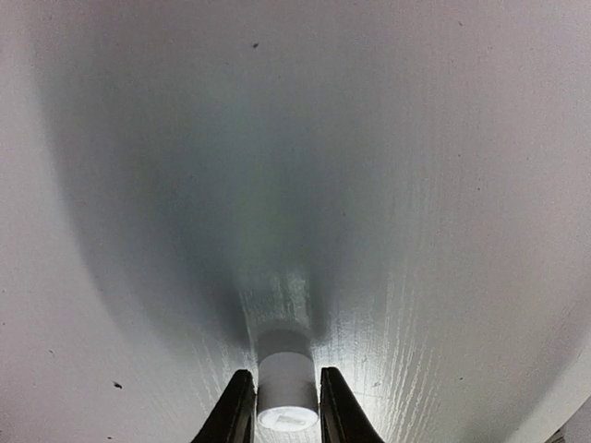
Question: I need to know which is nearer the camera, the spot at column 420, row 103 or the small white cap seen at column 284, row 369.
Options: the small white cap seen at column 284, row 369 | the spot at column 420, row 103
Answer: the spot at column 420, row 103

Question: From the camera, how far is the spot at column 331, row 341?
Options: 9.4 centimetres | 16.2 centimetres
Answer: 9.4 centimetres

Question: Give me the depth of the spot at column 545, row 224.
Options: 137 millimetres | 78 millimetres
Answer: 78 millimetres

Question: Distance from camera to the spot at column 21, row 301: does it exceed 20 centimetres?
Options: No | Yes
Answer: No

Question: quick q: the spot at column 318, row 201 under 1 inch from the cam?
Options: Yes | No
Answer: No

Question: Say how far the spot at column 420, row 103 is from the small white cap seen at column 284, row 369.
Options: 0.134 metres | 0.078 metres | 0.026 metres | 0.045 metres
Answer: 0.078 metres

